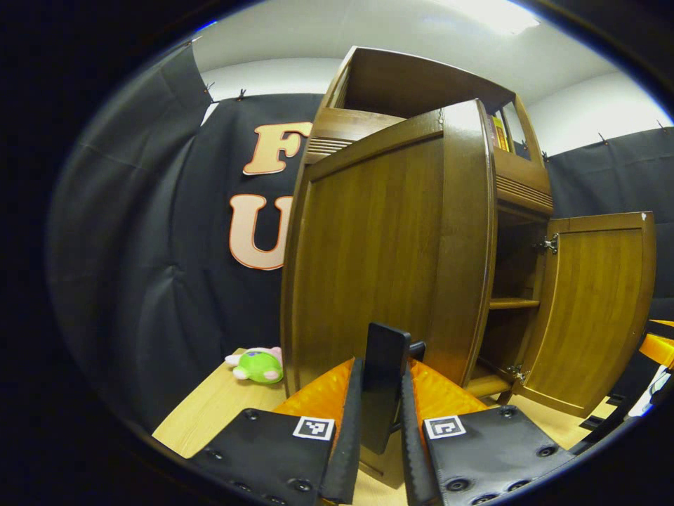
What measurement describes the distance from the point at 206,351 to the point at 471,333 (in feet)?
3.377

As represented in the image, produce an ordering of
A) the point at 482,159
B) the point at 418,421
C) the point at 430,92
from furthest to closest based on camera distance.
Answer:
the point at 430,92, the point at 482,159, the point at 418,421

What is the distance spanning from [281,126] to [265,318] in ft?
2.959

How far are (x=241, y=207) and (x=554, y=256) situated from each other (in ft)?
3.240

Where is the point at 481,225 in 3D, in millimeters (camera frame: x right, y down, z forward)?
(91, -21, 121)

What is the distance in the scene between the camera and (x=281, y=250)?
0.823 m

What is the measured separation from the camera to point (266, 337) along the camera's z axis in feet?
2.847

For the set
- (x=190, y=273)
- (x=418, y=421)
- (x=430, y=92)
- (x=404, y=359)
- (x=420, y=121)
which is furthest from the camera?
(x=190, y=273)

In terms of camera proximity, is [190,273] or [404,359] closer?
[404,359]

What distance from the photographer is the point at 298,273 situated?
0.316 meters

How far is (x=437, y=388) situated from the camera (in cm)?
8.2

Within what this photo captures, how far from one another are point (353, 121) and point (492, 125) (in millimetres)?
484

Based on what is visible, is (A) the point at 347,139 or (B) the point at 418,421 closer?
(B) the point at 418,421

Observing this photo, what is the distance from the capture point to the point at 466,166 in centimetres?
13.0

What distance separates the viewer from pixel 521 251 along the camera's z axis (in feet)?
1.350

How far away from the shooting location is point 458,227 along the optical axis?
13.3 cm

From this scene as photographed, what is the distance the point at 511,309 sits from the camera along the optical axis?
1.384 ft

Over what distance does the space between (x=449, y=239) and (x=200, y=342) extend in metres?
1.007

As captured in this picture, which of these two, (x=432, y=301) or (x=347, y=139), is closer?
(x=432, y=301)

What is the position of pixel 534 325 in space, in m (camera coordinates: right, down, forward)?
(0.423, 0.183, 0.324)

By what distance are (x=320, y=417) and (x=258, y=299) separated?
2.787 feet

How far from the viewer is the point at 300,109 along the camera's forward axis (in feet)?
2.645

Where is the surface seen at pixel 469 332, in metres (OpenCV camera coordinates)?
(0.082, 0.058, 0.117)
